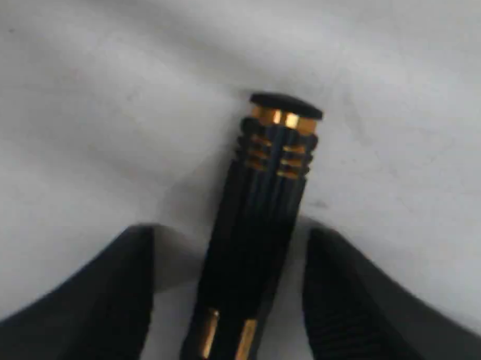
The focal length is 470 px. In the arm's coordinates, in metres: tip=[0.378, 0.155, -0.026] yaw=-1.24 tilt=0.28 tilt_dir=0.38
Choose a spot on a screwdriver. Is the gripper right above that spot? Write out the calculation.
Screwdriver: at (268, 192)
Spot straight below the gripper: (230, 262)
Gap right in the picture ≈ 0.008 m
Gap up in the picture ≈ 0.021 m
Picture right, in the arm's axes = (cos(yaw), sin(yaw)) = (cos(-1.24), sin(-1.24)) = (0.325, -0.946)
Picture up, in the arm's axes = (-sin(yaw), cos(yaw)) = (0.946, 0.325)
Move = gap right × picture right + gap up × picture up = 0.008 × (0.325, -0.946) + 0.021 × (0.946, 0.325) = (0.022, -0.001) m
Target = tip + move = (0.378, 0.155) + (0.022, -0.001) = (0.400, 0.154) m
Distance to move = √(0.022² + (-0.001)²) = 0.022 m
Lined up (within 0.02 m)? 0.022 ≥ 0.02, so no
